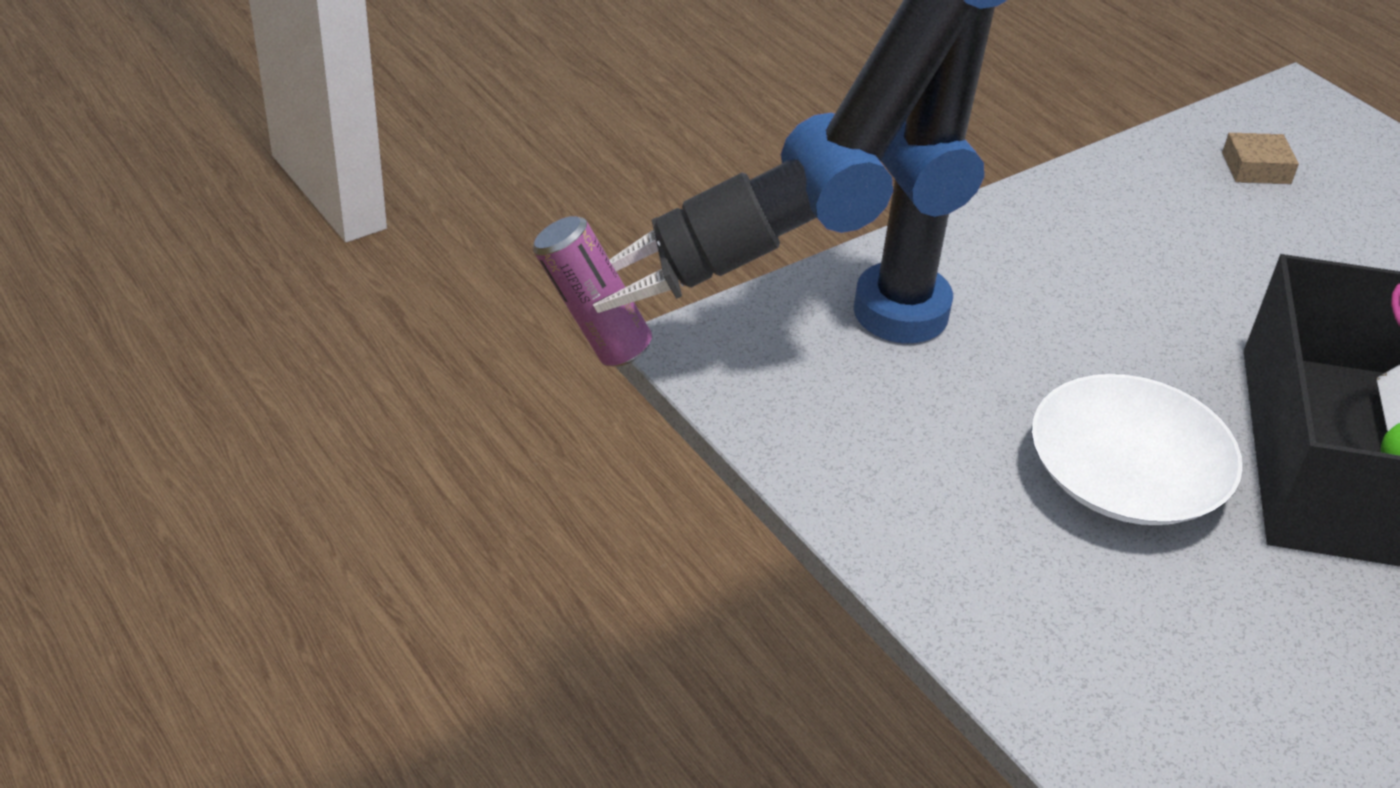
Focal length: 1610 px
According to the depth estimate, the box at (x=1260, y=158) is 177 centimeters from the camera.
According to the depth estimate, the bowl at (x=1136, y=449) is 145 centimeters from the camera.
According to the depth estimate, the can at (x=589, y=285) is 138 centimeters from the camera.
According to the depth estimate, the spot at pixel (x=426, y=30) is 373 centimeters from the camera.
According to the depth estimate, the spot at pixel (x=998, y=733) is 122 centimeters from the camera.
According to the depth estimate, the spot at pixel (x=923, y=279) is 152 centimeters from the camera.
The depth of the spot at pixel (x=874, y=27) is 386 centimeters.
